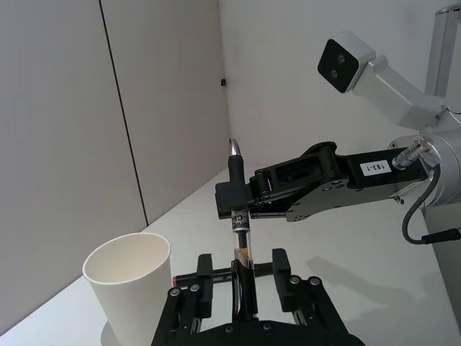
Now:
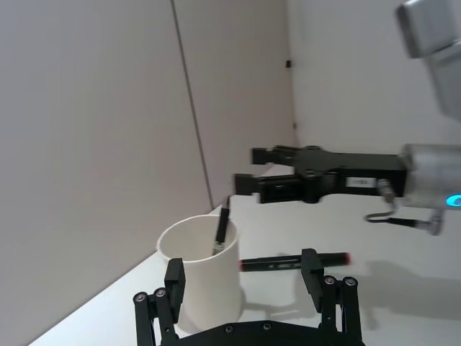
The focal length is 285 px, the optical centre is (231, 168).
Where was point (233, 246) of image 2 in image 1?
[164, 264]
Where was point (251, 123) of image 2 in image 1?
[187, 138]
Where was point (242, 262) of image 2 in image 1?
[175, 278]
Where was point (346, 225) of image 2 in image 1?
[275, 236]
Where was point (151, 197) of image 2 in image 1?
[78, 216]
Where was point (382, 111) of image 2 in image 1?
[306, 129]
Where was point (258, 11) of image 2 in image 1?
[194, 31]
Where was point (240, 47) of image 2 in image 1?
[175, 64]
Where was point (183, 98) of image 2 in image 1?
[114, 113]
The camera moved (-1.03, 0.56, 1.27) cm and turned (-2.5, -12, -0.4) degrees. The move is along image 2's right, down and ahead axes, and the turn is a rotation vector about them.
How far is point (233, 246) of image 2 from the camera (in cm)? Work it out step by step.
Same point in image 1: (164, 264)
Lens distortion: small
With the camera's turn undone = (164, 264) rotated by (2.5, 12, 0.4) degrees = (225, 248)
Parallax in x = 225 - 233 = -8 px, too small to triangulate
Estimated depth ≈ 28.2 cm
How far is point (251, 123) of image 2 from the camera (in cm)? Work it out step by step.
Same point in image 1: (187, 138)
Lens distortion: small
With the camera's turn undone = (187, 138) rotated by (2.5, 12, 0.4) degrees = (247, 126)
Parallax in x = 247 - 251 = -4 px, too small to triangulate
Estimated depth ≈ 67.5 cm
